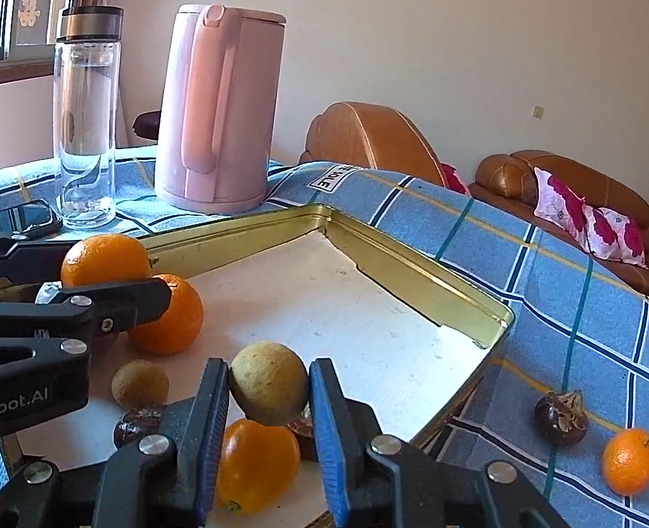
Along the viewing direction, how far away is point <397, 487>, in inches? That's 2.6in.
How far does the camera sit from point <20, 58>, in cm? Point <20, 58> sits about 113.3cm away.
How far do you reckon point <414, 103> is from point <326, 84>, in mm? Estimated: 581mm.
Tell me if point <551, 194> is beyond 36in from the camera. yep
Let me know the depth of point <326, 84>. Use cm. The camera is 226.2cm from point <326, 84>.
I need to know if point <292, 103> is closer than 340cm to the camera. yep
